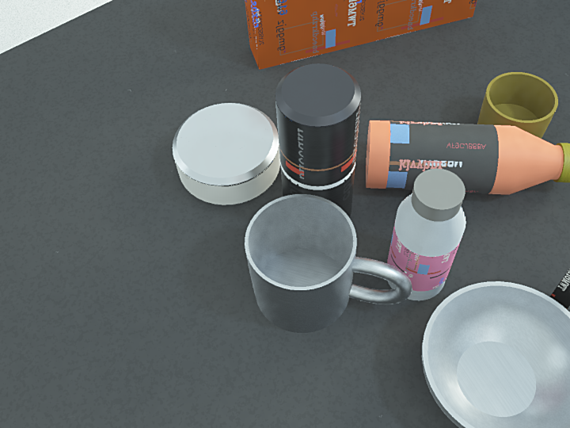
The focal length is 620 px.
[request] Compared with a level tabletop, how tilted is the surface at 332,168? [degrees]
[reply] 90
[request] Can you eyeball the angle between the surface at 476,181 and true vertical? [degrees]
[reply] 10
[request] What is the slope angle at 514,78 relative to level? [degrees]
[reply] 89
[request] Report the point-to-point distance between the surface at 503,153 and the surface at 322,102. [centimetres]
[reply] 16.0
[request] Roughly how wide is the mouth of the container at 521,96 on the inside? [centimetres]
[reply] 5.1
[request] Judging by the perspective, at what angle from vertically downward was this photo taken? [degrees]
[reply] 34
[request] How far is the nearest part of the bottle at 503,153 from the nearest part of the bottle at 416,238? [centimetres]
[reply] 4.1
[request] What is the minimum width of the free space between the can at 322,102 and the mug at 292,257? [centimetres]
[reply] 0.7
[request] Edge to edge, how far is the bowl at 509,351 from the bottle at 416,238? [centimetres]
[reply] 1.6
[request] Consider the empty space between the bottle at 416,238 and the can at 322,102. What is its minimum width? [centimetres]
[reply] 4.3
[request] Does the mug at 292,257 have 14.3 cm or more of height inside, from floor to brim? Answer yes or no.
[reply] No.
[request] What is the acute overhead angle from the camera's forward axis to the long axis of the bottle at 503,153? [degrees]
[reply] 81
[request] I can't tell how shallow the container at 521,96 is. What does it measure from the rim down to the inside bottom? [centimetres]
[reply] 3.4
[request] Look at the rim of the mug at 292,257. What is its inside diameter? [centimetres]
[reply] 6.7
